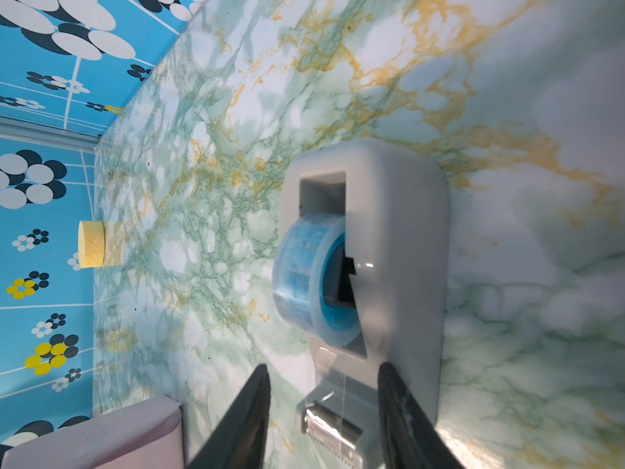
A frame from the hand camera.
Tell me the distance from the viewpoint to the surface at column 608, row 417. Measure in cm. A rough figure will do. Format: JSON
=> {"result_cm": 8}
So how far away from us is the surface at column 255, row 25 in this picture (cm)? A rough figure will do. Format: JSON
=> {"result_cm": 20}
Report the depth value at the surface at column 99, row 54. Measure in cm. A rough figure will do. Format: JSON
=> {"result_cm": 42}
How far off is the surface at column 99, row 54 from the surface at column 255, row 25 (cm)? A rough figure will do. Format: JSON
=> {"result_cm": 38}
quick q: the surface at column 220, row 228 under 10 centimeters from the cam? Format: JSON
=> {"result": false}
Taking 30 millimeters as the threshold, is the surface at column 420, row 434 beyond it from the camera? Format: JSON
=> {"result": true}
